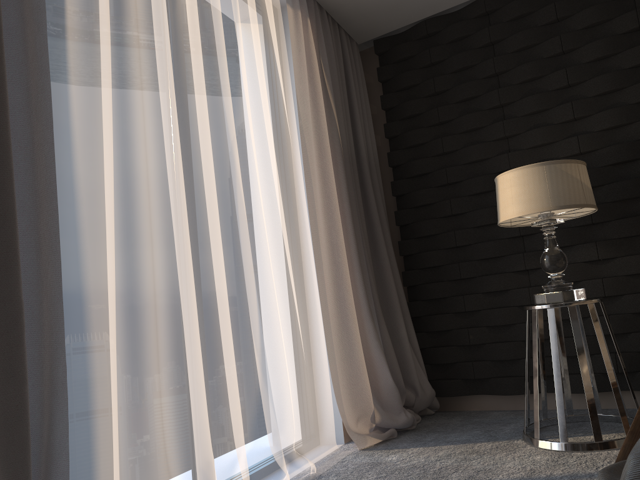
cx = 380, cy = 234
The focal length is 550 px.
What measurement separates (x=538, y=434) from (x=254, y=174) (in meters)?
1.66

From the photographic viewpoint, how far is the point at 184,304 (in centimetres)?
178

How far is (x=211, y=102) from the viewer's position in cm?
218

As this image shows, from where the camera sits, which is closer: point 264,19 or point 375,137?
point 264,19

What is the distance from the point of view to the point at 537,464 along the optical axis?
7.07 feet

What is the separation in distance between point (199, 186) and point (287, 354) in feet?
2.88

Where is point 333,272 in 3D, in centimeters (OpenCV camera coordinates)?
(-24, 20, 285)

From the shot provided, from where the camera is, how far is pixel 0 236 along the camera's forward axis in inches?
44.4

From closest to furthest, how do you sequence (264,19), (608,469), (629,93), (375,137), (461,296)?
(608,469), (264,19), (629,93), (461,296), (375,137)

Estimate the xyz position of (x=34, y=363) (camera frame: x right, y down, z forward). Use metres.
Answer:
(-0.75, 0.28, 1.20)

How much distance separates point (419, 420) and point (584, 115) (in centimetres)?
196

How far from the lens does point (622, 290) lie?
2904 millimetres

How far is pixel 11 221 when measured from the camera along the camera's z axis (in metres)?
1.15

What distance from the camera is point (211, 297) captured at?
1936mm

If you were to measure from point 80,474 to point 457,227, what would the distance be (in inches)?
97.2

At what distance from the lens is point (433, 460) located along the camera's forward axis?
7.80 ft

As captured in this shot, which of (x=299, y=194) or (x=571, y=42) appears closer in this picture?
(x=299, y=194)

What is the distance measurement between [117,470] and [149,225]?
0.70 meters

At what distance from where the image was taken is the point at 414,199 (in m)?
3.53

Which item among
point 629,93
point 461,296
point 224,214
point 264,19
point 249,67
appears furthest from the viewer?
point 461,296

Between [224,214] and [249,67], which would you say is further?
[249,67]

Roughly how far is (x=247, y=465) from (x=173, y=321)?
0.62 meters

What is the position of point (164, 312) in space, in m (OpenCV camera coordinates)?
(-0.69, 0.25, 1.76)
